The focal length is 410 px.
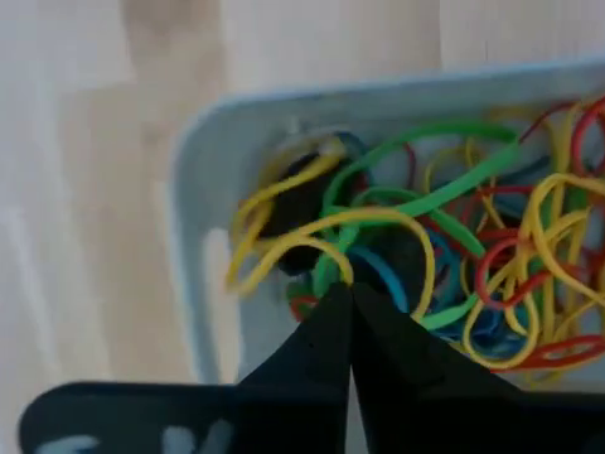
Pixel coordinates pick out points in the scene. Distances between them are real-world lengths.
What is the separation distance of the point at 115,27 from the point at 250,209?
10.9 cm

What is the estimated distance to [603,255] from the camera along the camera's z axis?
16.3 cm

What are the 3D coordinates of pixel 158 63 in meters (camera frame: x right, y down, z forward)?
(-0.067, -0.076, 0.189)

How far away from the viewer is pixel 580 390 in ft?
0.59

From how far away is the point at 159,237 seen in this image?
0.21m

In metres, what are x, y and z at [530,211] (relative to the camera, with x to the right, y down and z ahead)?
(0.079, -0.005, 0.142)

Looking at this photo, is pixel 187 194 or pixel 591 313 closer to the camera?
pixel 187 194

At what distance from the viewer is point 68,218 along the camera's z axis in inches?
8.48

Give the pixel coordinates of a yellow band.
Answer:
(275, 246)

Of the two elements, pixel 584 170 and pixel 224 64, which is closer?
pixel 584 170

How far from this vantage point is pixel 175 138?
0.641 ft

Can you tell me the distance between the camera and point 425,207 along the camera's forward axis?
0.498 feet

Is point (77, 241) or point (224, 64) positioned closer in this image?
point (224, 64)

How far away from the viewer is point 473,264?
154 mm

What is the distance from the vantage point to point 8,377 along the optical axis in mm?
246

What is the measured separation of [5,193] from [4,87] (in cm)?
5.5

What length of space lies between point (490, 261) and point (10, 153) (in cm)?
23.8

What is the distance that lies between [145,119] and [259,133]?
0.06m
